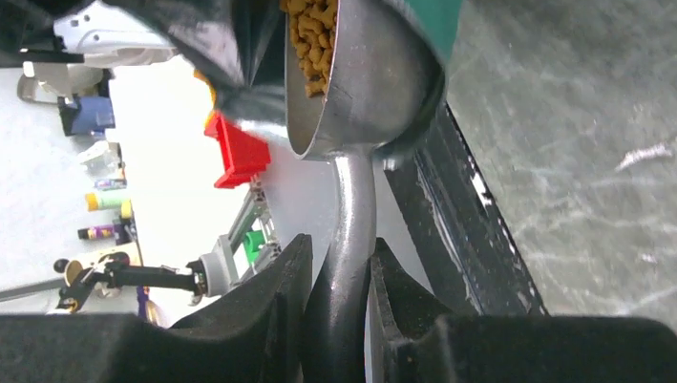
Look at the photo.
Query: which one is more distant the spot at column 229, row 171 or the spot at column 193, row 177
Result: The spot at column 193, row 177.
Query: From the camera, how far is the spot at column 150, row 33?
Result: 41 cm.
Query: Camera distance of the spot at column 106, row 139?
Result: 266 cm.
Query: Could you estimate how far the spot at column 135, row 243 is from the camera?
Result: 246 cm.
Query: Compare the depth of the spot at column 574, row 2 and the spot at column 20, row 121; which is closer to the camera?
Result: The spot at column 574, row 2.
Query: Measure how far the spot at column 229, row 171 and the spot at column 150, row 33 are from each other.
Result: 38 cm.
